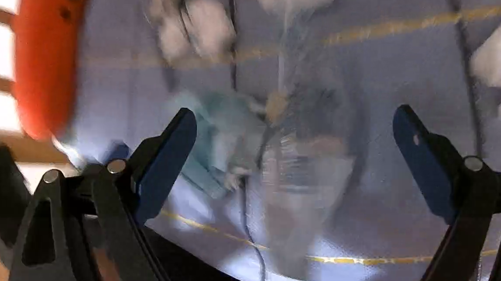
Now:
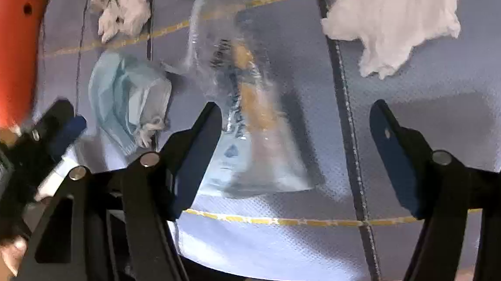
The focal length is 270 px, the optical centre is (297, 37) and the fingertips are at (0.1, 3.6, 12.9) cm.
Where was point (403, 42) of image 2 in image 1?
out of view
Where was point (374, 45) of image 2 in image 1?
out of view
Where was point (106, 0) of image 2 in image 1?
[170, 9]
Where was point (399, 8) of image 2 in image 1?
out of view
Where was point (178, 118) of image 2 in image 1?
[277, 161]
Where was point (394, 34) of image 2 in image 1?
out of view
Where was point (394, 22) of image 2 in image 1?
out of view
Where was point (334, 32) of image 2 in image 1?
[493, 77]
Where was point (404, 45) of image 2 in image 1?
out of view
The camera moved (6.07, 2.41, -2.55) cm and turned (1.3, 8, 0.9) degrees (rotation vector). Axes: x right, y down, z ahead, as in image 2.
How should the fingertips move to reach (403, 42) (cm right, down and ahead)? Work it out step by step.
In image 1: out of view, so can't triangulate
Depth by eye ≈ 13.7 cm
Right of the camera ≈ 5.7 cm
Down from the camera ≈ 0.3 cm
Offset = (right, down, depth) − fingertips = (5.7, 0.3, 13.7) − (0.1, 3.6, 12.9) = (5.6, -3.3, 0.8) cm
Between the fingers? no
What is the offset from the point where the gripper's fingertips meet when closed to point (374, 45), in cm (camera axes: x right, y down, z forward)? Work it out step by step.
In image 1: out of view, so can't triangulate
Depth by eye ≈ 14.3 cm
Right of the camera = (x − centre x) × depth / focal length = (374 − 297) × 14.3 / 270 = 4.1 cm
Down from the camera = (y − centre y) × depth / focal length = (45 − 37) × 14.3 / 270 = 0.4 cm
Offset = (right, down, depth) − fingertips = (4.1, 0.4, 14.3) − (0.1, 3.6, 12.9) = (4.0, -3.2, 1.4) cm
Between the fingers? no
